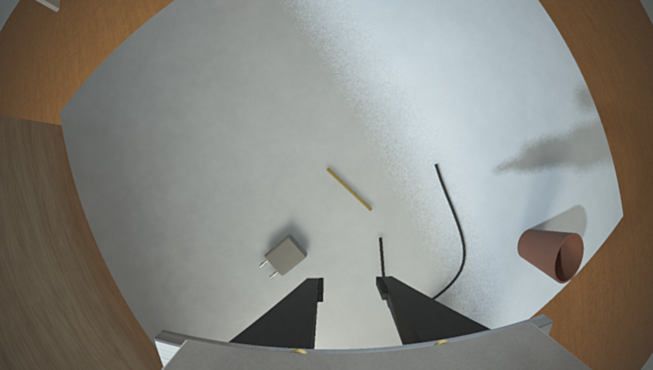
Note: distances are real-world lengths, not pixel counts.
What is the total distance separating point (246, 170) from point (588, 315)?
2.412 metres

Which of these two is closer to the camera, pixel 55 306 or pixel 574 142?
pixel 55 306

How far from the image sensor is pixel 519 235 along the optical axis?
313mm

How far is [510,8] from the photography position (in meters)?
0.301

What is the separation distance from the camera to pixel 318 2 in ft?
1.018

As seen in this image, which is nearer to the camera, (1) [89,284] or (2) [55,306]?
(2) [55,306]

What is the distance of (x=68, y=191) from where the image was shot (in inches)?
13.60

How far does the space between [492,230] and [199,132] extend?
0.419 meters

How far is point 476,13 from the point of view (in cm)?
30.4

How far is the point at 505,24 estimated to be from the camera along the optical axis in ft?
0.992

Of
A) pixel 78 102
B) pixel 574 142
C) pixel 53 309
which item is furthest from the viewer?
pixel 78 102

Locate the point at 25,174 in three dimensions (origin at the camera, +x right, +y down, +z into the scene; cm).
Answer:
(-52.6, -1.8, 24.7)

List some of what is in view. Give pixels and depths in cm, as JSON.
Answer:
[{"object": "charger", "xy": [285, 256], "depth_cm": 30.6}, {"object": "cup", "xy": [547, 250], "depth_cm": 24.1}]

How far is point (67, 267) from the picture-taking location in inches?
11.06

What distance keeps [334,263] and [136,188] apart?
306mm

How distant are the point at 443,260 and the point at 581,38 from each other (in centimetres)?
213.8

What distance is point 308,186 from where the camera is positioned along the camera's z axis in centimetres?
31.9

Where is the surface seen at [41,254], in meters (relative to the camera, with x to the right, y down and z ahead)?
(-0.454, 0.111, 0.236)
